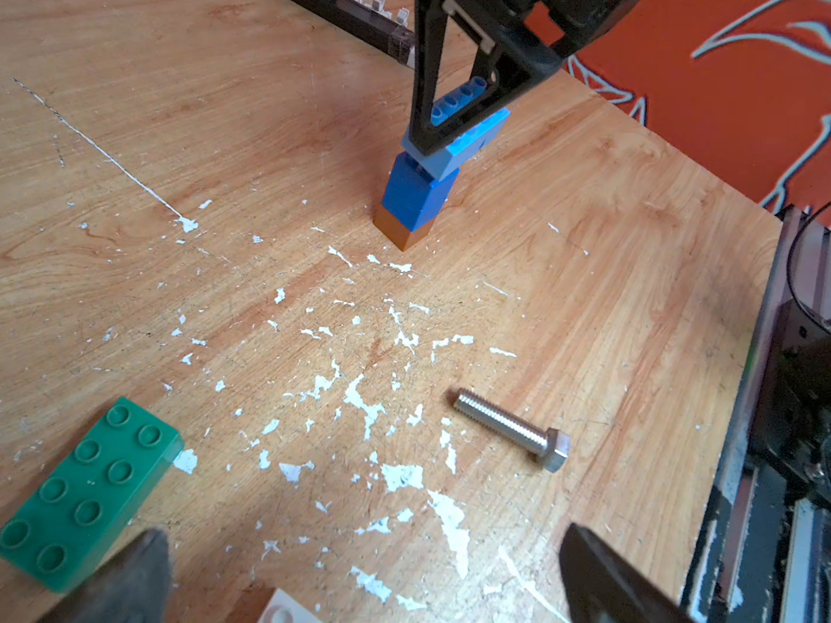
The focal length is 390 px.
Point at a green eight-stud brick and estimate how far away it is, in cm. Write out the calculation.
Pixel: (55, 541)
Opposite edges: (58, 466), (125, 526)
Apparent span = sqrt((125 - 58)**2 + (526 - 466)**2) = 90 px
Real span ~ 3.5 cm
Distance = focal length * real span / apparent span = 390 * 3.5 / 90 = 15.2 cm
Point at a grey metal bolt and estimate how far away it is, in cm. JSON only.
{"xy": [547, 443], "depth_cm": 21.9}
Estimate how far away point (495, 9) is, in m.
0.163
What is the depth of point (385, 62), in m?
0.424
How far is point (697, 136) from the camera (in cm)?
52.4
